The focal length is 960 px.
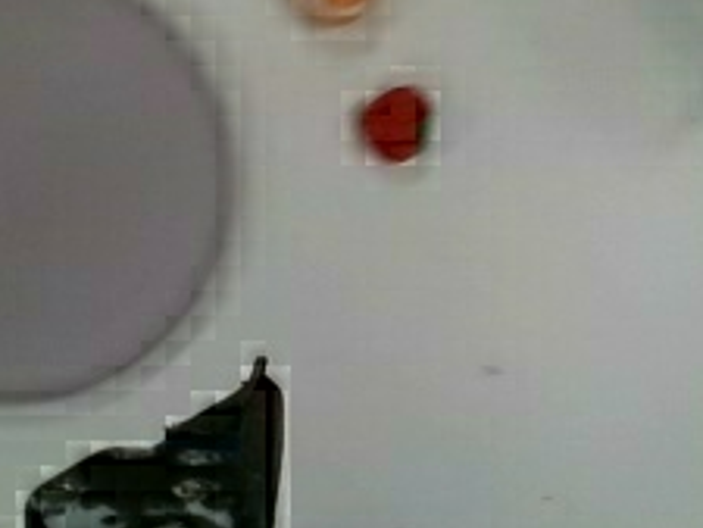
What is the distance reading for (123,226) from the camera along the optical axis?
544 mm

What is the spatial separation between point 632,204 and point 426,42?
14.8cm

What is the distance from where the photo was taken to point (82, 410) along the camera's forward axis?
55.3 cm

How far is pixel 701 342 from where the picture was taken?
1.810 feet

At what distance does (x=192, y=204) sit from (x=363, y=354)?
5.11 inches

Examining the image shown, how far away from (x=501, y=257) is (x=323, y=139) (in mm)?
121

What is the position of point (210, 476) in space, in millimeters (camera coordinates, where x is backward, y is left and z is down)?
(-120, 17, 26)

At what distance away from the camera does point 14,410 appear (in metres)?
0.55

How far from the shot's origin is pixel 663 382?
1.814ft

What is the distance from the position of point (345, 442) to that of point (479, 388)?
3.24 inches

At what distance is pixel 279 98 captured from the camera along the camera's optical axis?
0.55 meters

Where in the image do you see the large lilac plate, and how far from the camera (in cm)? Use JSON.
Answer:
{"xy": [10, 176], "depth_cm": 53.8}

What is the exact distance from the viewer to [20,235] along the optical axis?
0.54 m

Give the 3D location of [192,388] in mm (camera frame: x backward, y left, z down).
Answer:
(-553, 91, 72)

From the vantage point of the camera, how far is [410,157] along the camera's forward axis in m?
0.55

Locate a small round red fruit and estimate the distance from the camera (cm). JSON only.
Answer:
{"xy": [398, 126], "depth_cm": 54.2}
